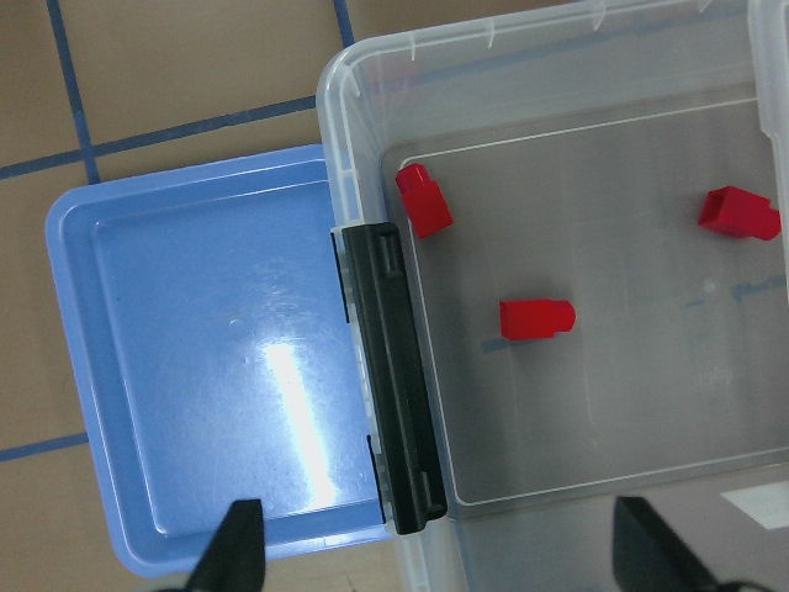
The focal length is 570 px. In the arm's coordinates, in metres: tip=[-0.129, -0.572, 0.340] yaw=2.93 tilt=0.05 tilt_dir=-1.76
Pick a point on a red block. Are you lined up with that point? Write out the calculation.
Red block: at (425, 206)
Spot straight below the gripper: (419, 381)
Gap right in the picture ≈ 0.011 m
Gap up in the picture ≈ 0.114 m
Picture right, in the arm's axes = (cos(yaw), sin(yaw)) = (cos(2.93), sin(2.93)) = (-0.978, 0.210)
Picture up, in the arm's axes = (-sin(yaw), cos(yaw)) = (-0.210, -0.978)
Move = gap right * picture right + gap up * picture up = 0.011 * (-0.978, 0.210) + 0.114 * (-0.210, -0.978) = (-0.035, -0.109) m
Goal = tip + move = (-0.129, -0.572) + (-0.035, -0.109) = (-0.164, -0.681) m
Length of the move = sqrt((-0.035)^2 + (-0.109)^2) = 0.114 m
Lined up (within 0.02 m)? 0.114 >= 0.02, so no
